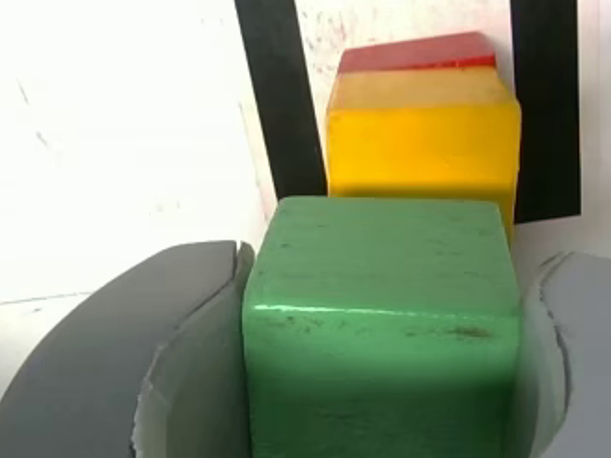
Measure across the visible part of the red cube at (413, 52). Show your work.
Real size ≈ 4.4 cm
Edges: (340, 57), (495, 47)
Size in pixels = √((495 - 340)² + (57 - 47)²) = 155 px
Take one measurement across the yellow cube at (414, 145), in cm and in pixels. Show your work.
Real size ≈ 4.0 cm
Edges: (326, 138), (519, 154)
Size in pixels = √((519 - 326)² + (154 - 138)²) = 194 px
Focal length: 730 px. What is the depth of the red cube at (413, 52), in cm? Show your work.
Distance = focal length · real size / size in pixels = 730 · 4.4 / 155 = 20.7 cm
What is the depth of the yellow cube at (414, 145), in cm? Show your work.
Distance = focal length · real size / size in pixels = 730 · 4.0 / 194 = 15.1 cm
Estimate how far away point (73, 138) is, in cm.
25.1
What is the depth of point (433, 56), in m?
0.189
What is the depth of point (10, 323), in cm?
29.4
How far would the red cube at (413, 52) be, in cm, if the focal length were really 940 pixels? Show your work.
Distance = focal length · real size / size in pixels = 940 · 4.4 / 155 = 26.7 cm
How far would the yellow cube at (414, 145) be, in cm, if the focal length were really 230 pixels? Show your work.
Distance = focal length · real size / size in pixels = 230 · 4.0 / 194 = 4.7 cm
